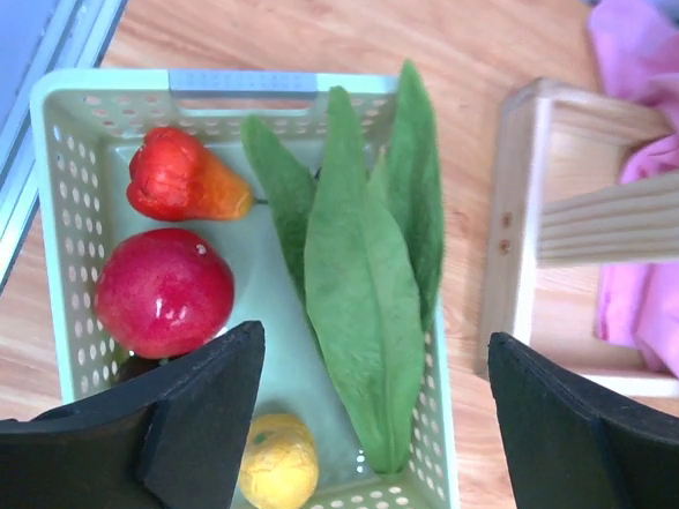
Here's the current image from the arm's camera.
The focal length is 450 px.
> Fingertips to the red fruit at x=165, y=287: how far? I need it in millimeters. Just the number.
150
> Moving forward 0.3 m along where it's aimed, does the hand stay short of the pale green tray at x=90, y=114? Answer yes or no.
No.
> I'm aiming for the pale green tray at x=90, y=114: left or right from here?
left
